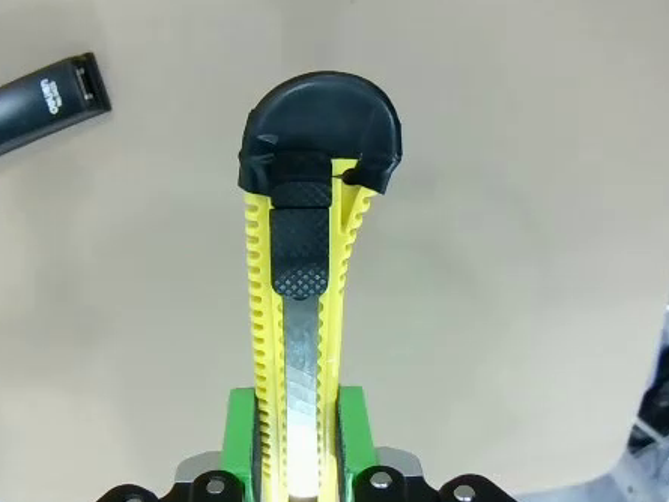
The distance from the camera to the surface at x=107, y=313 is 29.1 centimeters.
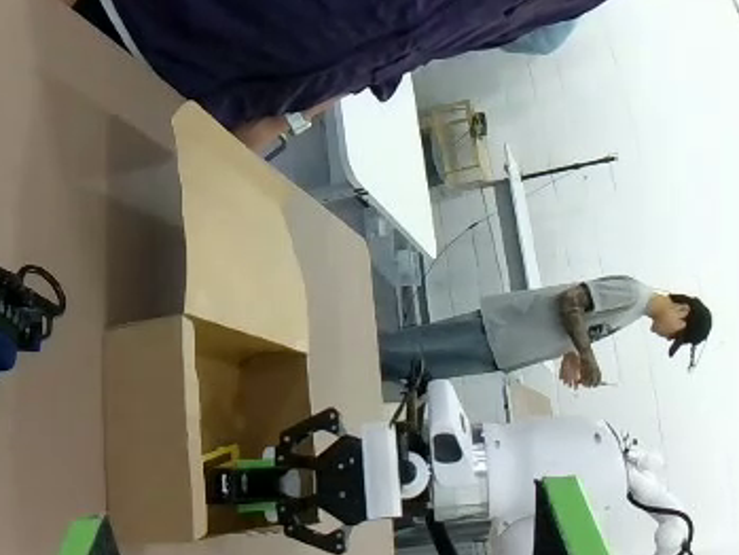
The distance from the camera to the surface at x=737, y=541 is 350.1 centimeters.
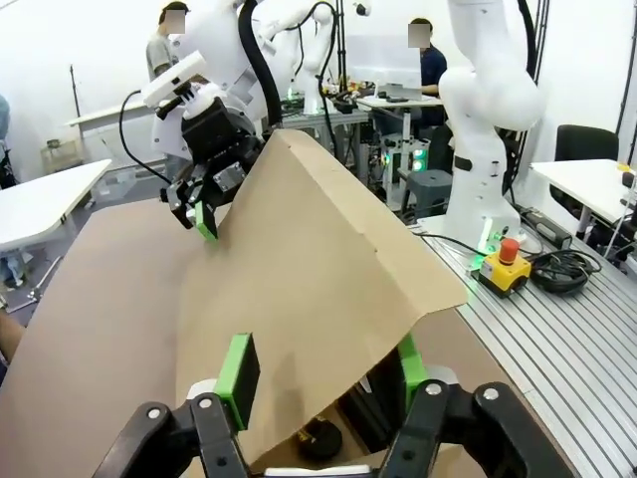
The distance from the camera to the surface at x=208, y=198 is 35.3 centimeters.
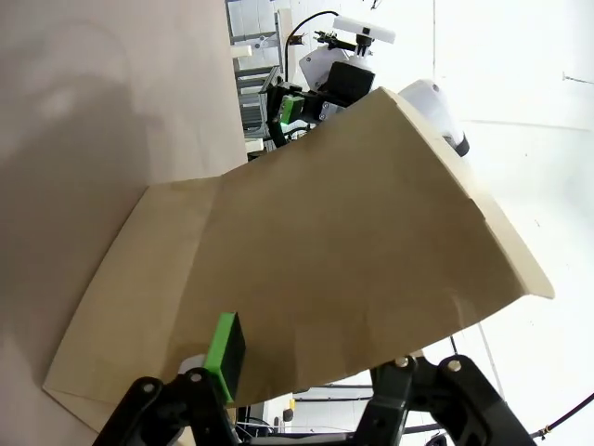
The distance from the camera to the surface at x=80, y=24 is 19.1 centimeters.
